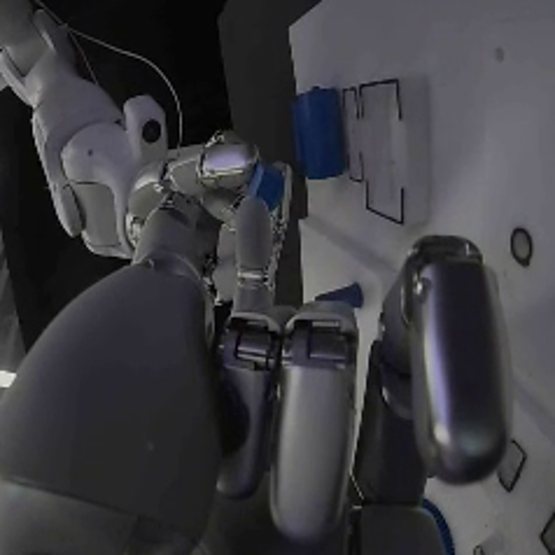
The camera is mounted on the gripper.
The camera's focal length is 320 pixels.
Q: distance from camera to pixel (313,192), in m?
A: ~0.340 meters
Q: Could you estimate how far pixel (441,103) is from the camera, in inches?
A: ~6.1 inches
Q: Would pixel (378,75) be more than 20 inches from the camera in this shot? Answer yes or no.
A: no
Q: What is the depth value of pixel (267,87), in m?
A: ~0.415 meters
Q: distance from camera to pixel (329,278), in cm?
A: ~31.1 centimeters
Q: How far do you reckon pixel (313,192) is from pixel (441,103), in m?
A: ~0.193 meters
